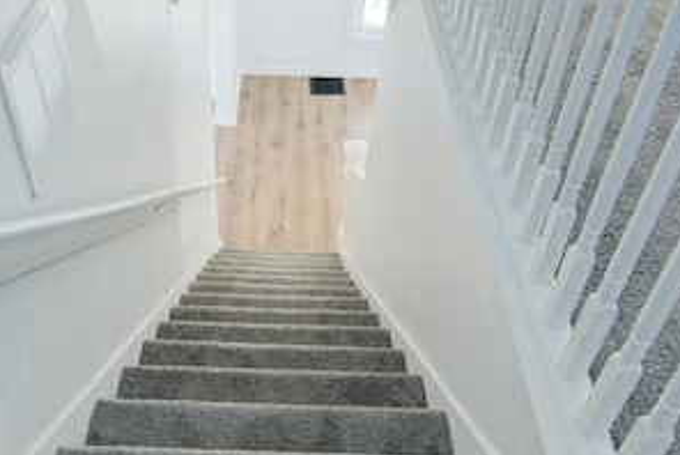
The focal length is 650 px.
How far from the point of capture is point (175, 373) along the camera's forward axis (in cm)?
210

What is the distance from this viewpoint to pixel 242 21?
663 cm

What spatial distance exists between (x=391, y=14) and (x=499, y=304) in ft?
8.13

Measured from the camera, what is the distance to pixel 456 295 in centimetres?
178

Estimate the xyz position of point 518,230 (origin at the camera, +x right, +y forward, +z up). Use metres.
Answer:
(0.35, 1.37, 0.00)

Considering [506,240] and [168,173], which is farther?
[168,173]

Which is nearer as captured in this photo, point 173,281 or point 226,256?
point 173,281

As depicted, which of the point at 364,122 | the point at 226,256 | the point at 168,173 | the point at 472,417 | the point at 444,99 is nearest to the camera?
the point at 472,417

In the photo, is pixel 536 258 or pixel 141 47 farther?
pixel 141 47

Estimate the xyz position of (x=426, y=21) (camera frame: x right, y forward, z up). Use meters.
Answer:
(0.30, 2.36, 0.75)

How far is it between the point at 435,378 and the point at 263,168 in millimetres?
4517

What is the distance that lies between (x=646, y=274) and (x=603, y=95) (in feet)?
2.03

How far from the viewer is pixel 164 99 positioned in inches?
121

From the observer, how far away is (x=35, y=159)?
133 cm

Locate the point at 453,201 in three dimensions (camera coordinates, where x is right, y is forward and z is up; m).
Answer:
(0.30, 1.84, 0.08)

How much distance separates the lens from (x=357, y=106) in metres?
6.85

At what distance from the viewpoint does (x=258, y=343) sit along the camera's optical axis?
8.82 feet

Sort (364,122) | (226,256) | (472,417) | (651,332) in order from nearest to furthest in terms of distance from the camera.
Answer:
1. (651,332)
2. (472,417)
3. (226,256)
4. (364,122)

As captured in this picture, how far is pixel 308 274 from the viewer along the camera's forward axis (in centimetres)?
453

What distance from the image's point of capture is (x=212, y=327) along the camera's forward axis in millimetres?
2758

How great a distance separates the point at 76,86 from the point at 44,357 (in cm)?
69

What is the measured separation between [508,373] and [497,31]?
79 centimetres

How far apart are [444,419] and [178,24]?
104 inches
